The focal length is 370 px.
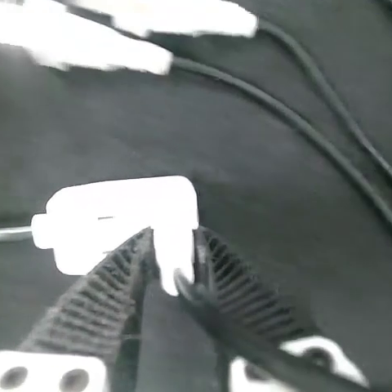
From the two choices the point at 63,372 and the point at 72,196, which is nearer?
the point at 63,372

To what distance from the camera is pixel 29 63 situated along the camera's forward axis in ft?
0.429

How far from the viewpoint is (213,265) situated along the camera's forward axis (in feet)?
0.373

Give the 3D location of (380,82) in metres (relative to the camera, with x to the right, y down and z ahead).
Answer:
(0.064, -0.039, 0.128)

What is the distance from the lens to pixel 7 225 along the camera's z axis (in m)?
0.144

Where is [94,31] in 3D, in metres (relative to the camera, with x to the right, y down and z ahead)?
(-0.031, -0.051, 0.116)

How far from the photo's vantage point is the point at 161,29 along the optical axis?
117mm

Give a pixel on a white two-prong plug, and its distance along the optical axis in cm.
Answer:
(120, 217), 13.6 cm

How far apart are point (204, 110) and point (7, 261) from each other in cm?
9.7

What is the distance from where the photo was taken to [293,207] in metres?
0.138

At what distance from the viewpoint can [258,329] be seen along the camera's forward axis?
86 millimetres

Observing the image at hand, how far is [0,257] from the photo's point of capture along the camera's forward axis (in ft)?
0.484

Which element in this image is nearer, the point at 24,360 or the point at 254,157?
the point at 24,360

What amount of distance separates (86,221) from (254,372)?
8.4 centimetres

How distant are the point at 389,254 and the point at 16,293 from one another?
147mm

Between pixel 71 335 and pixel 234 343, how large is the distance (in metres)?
0.038

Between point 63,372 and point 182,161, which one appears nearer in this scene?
point 63,372

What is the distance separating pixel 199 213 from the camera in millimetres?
140
